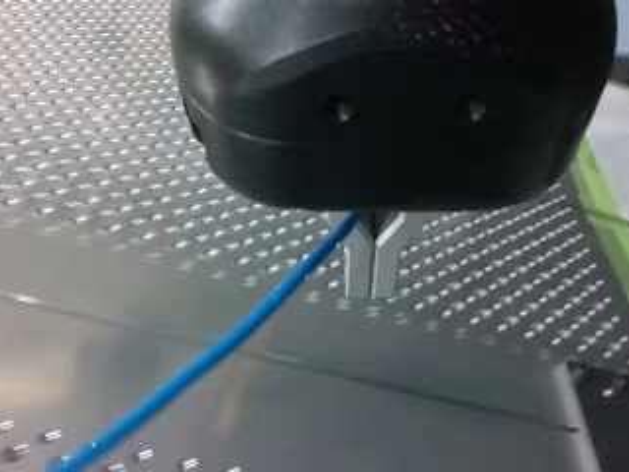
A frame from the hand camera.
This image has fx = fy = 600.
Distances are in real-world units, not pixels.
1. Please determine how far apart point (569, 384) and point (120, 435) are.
~26.7 cm
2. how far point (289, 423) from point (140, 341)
Somewhere around 8.8 cm.
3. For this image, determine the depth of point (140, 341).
30.8 cm from the camera.
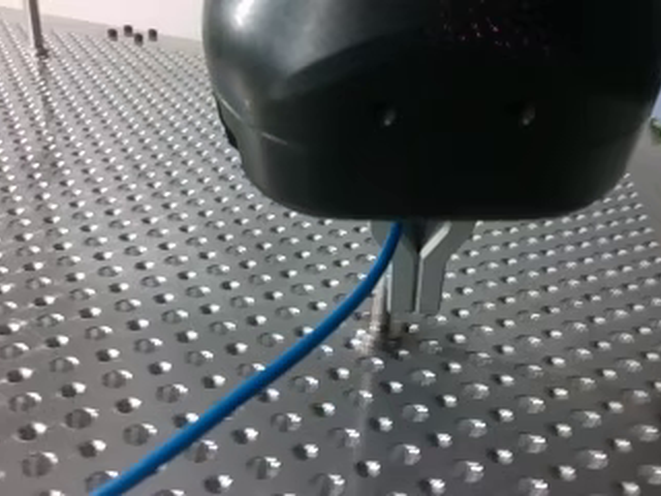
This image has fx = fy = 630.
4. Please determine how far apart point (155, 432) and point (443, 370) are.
~10.5 cm
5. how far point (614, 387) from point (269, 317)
Somewhere around 13.9 cm.
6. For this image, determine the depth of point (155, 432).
19.8 cm from the camera.
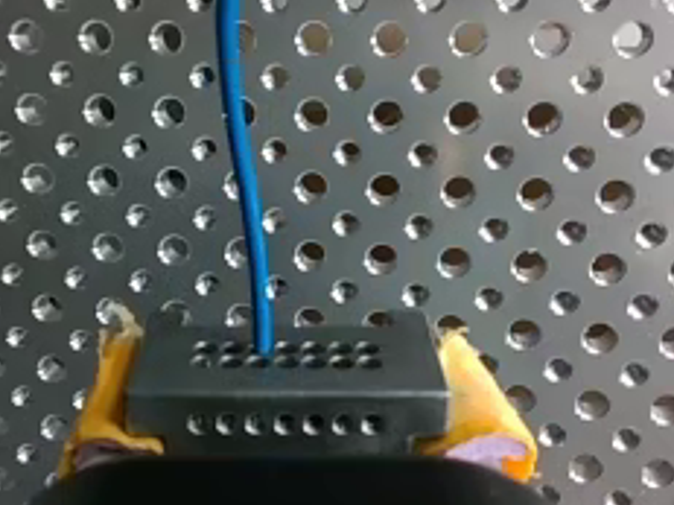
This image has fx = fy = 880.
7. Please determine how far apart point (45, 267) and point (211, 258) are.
~5.1 cm
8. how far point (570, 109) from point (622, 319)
Somewhere around 6.0 cm.
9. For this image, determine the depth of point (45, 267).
25.7 cm from the camera.
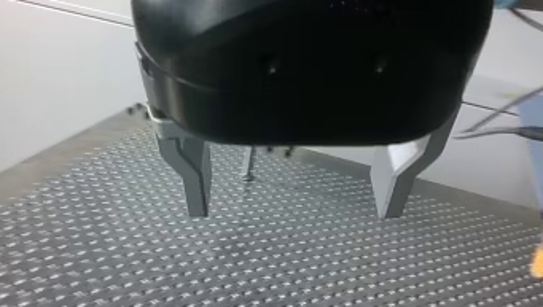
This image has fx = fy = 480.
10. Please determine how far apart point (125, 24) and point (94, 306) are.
~101.8 cm
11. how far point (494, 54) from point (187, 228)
Somewhere around 95.0 cm.
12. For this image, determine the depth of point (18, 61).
139.9 cm from the camera.
